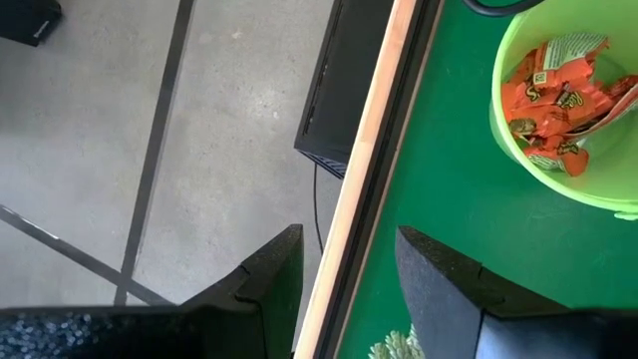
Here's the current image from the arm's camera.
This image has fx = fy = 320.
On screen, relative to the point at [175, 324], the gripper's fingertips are higher.
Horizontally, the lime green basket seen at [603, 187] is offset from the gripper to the right.
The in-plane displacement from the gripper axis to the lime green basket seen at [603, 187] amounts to 0.185 metres to the right and 0.024 metres down.
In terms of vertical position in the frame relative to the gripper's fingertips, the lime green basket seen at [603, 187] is further up.
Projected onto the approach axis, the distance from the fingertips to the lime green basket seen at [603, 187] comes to 0.112 metres.
